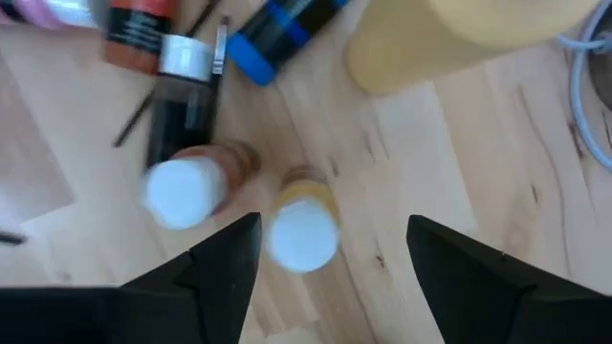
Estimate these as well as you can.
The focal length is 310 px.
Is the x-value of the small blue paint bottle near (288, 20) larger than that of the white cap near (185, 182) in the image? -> yes
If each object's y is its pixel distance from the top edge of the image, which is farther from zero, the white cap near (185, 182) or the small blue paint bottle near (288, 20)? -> the white cap
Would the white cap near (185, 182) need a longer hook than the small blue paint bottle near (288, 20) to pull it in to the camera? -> no
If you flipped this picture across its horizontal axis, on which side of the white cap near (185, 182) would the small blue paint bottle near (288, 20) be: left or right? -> right
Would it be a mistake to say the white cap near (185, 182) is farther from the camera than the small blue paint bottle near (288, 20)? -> yes
